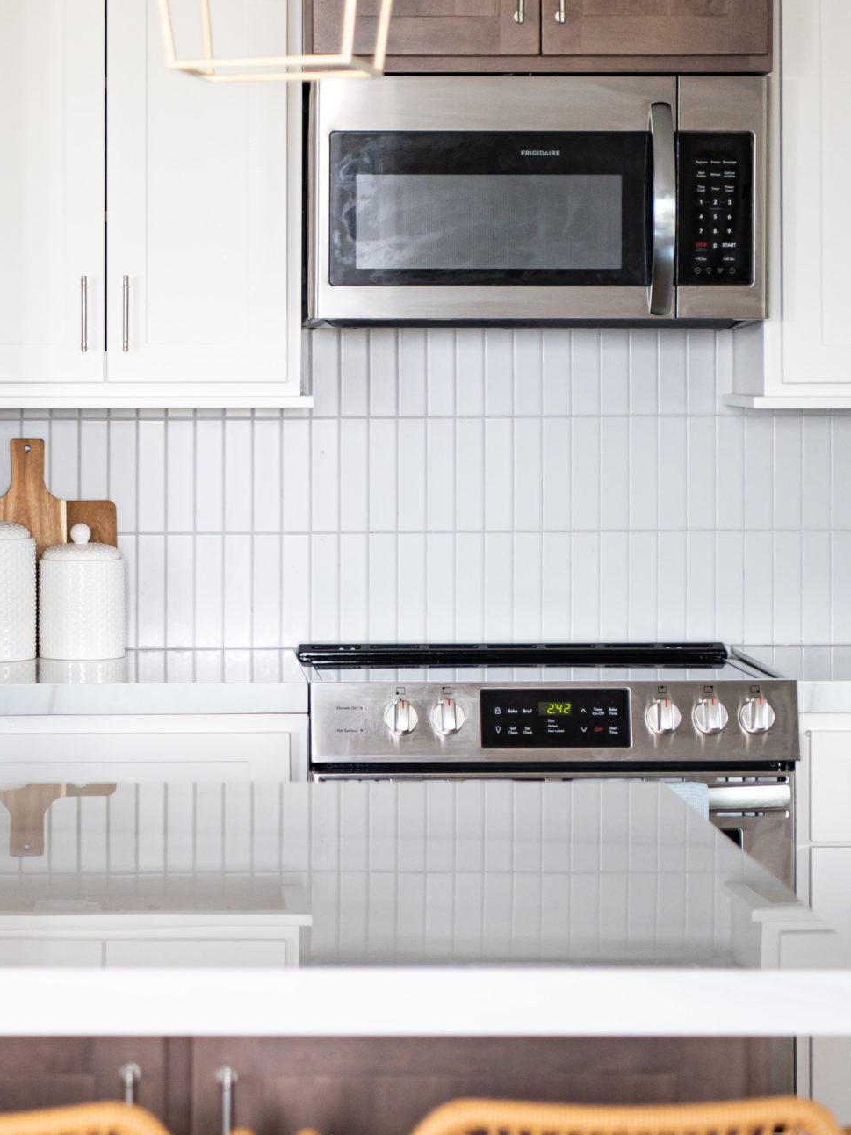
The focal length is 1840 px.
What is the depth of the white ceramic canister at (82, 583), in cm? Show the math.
Opposite edges: (81, 522), (81, 660)
Actual size ≈ 25.1 cm
Apparent size = 660 - 522 = 138 px
Distance from the camera = focal length * actual size / apparent size = 1840 * 25.1 / 138 = 334.7 cm
